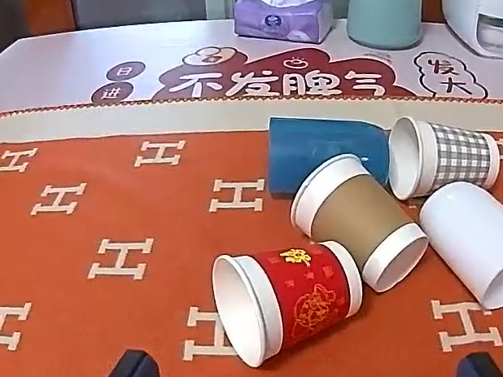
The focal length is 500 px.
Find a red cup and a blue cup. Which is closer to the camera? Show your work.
Red cup: at (274, 300), depth: about 29.7 cm
Blue cup: at (302, 146), depth: about 43.0 cm
Comparison: 29.7 < 43.0
Closer: red cup
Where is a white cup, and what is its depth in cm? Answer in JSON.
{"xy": [483, 242], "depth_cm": 35.4}
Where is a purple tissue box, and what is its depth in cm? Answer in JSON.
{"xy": [306, 21], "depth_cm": 74.2}
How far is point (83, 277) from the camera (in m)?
0.38
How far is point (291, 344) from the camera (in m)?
0.32
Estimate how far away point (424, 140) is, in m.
0.42
